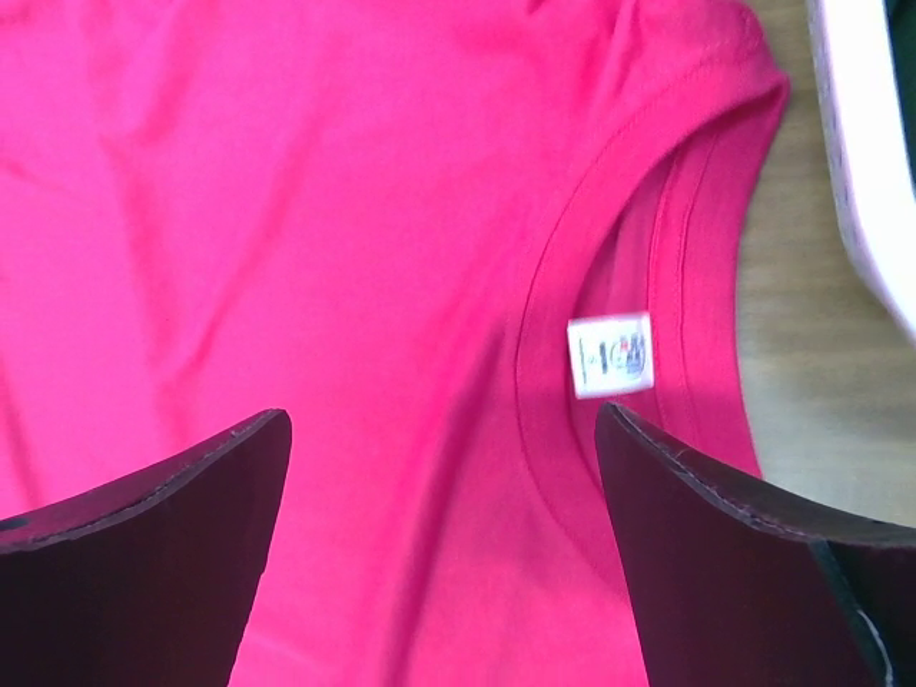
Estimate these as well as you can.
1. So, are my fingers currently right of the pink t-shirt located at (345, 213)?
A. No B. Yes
B
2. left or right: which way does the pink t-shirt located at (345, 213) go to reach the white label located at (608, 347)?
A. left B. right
B
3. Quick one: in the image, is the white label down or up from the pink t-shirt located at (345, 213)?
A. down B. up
A
